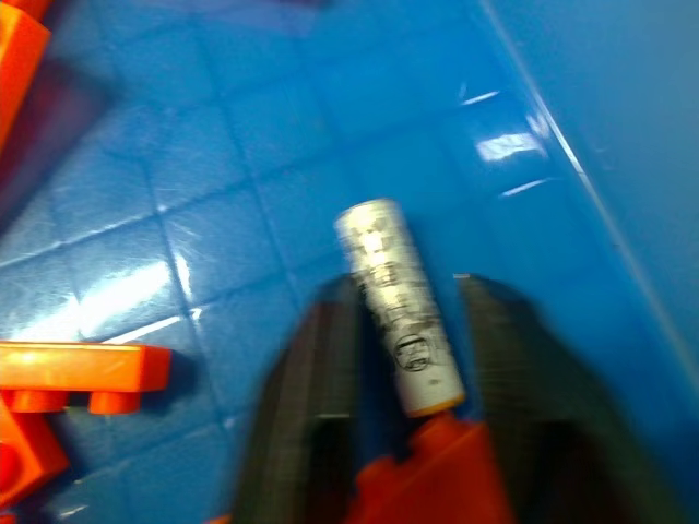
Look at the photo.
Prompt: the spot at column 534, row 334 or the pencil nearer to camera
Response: not in this picture

